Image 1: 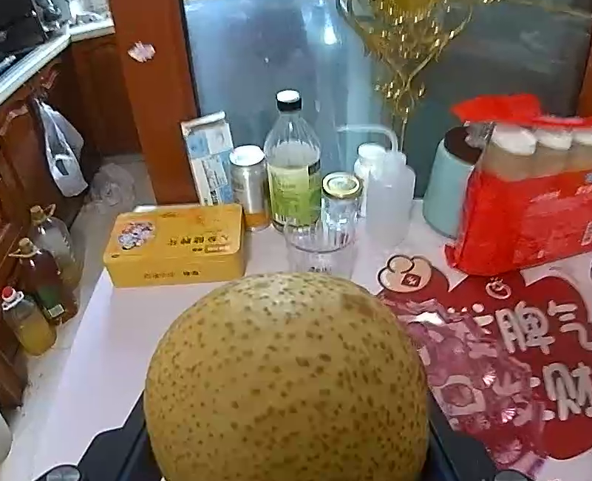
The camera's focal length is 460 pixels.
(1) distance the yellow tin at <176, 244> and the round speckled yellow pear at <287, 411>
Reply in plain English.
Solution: ~52.8 cm
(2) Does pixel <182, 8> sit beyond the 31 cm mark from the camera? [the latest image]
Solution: yes
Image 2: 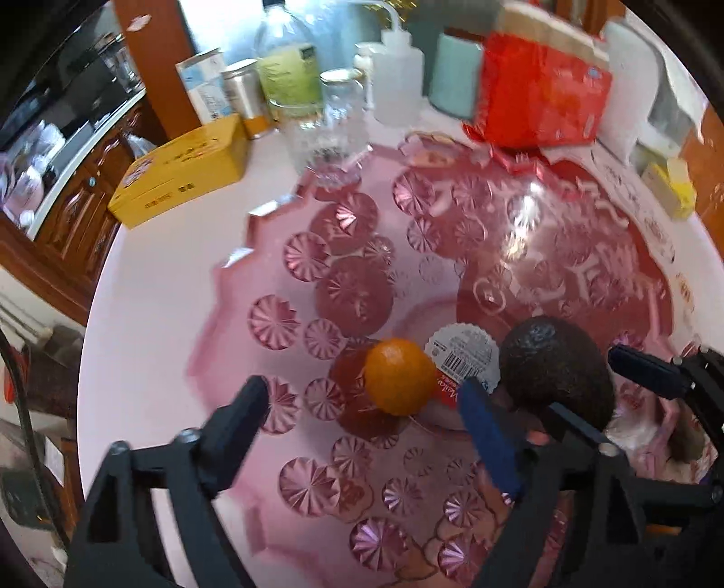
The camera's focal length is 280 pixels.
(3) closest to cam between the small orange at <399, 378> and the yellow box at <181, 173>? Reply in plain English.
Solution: the small orange
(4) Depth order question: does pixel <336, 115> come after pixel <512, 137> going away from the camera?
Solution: no
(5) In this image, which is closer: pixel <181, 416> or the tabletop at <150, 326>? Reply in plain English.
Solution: Pixel <181, 416> sits closer.
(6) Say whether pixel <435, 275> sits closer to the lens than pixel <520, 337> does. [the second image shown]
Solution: no
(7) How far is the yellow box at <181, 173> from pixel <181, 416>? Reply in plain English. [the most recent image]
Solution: Best guess: 24.5 cm.
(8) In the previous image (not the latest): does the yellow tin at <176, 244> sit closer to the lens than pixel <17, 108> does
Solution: yes
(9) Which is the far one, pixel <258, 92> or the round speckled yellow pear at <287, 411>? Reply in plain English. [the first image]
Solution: I'd go with pixel <258, 92>.
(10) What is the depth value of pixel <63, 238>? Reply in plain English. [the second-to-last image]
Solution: About 150.9 cm from the camera.
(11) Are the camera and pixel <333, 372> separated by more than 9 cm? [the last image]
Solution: yes
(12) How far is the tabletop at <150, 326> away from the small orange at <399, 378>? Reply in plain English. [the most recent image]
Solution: That's roughly 21.8 cm.
